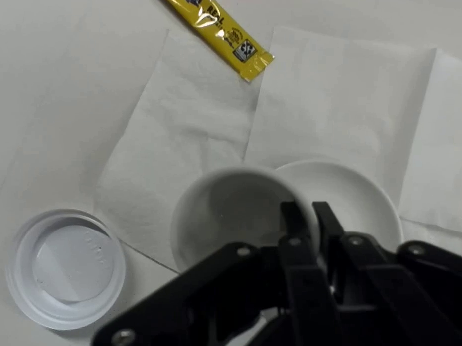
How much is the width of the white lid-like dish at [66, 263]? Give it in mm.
91

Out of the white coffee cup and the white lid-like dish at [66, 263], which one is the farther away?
white lid-like dish

